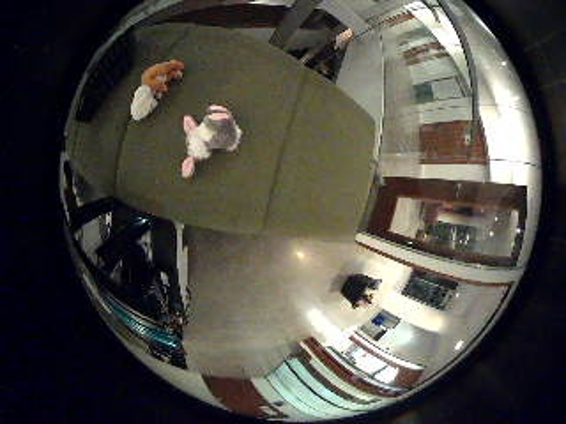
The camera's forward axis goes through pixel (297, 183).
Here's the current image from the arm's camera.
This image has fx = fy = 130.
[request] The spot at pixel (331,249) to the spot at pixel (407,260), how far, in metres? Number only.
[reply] 0.78
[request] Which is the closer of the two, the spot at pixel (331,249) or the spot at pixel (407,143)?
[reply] spot at pixel (331,249)
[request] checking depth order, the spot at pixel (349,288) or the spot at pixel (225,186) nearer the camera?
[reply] spot at pixel (225,186)
